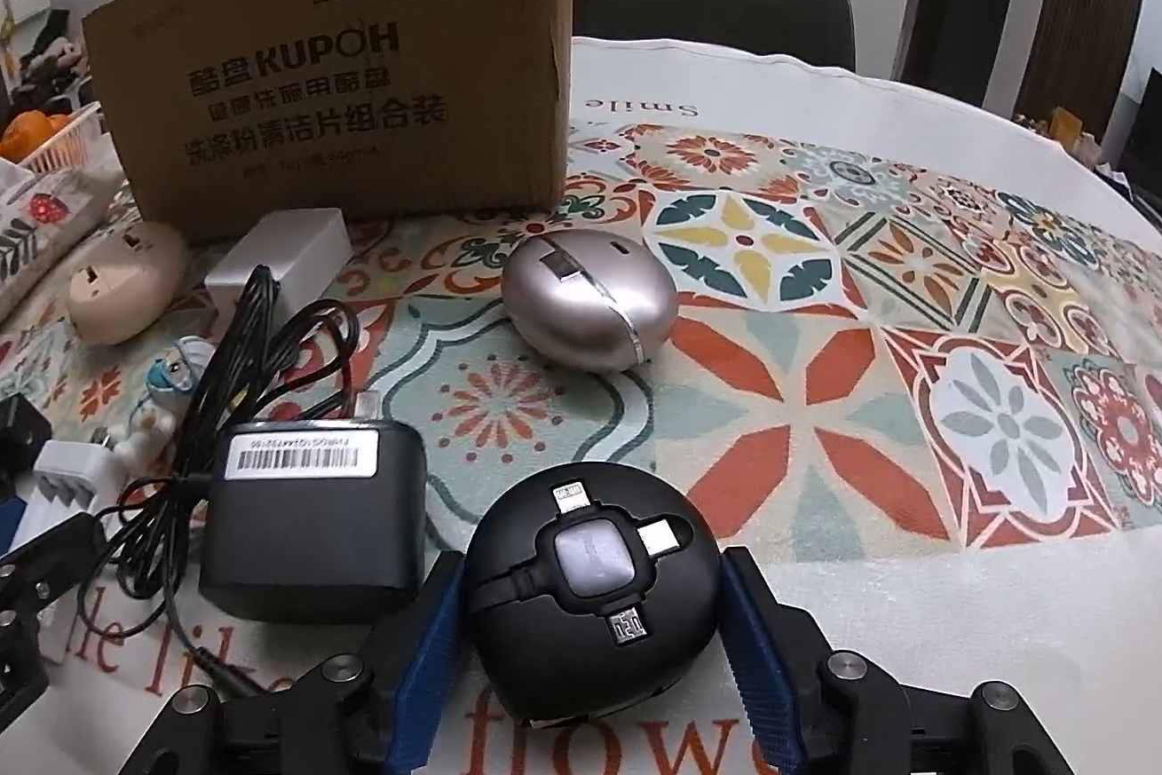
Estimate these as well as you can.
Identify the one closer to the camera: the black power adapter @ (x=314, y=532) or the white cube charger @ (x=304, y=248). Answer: black power adapter
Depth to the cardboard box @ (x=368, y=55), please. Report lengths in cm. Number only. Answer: 16.3
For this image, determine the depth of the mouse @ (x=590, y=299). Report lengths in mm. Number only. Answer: 149
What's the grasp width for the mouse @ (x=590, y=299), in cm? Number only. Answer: 5.2
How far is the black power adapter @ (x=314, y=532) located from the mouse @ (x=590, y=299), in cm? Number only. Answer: 9.3
